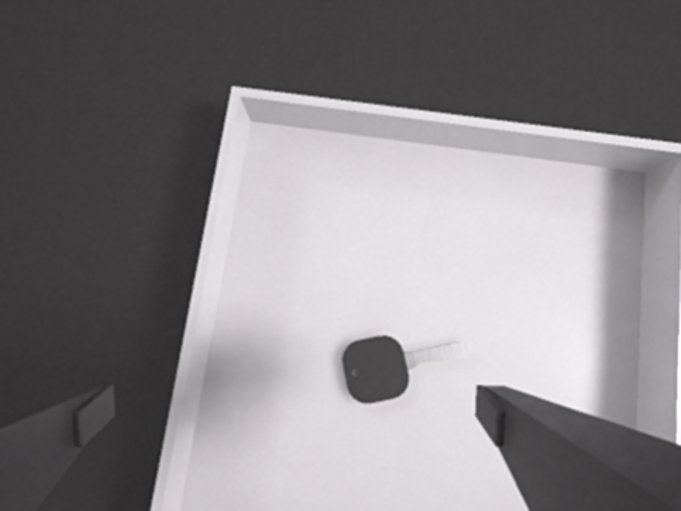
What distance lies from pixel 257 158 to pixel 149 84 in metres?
0.06

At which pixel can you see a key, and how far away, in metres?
[389,366], 0.187 metres

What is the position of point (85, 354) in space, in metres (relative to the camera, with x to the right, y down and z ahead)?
(-0.108, 0.042, 0.195)

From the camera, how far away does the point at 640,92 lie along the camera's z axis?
0.21 metres

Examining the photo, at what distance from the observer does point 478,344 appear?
0.629 feet

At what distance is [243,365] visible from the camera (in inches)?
7.51

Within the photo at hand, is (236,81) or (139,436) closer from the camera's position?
(139,436)

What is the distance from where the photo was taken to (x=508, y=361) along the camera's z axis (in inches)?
7.51

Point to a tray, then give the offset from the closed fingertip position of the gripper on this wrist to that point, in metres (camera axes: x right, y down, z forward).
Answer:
(419, 271), offset (0.046, -0.032, 0.072)

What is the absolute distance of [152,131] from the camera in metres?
0.21

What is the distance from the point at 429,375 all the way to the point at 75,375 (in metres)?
0.15

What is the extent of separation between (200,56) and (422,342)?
166 millimetres

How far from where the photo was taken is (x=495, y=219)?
0.657ft

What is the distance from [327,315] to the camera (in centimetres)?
19.4

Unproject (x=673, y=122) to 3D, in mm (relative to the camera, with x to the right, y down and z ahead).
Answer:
(152, -61, 211)

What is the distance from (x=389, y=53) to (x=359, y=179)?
6.5 cm

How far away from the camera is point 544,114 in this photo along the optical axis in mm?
211
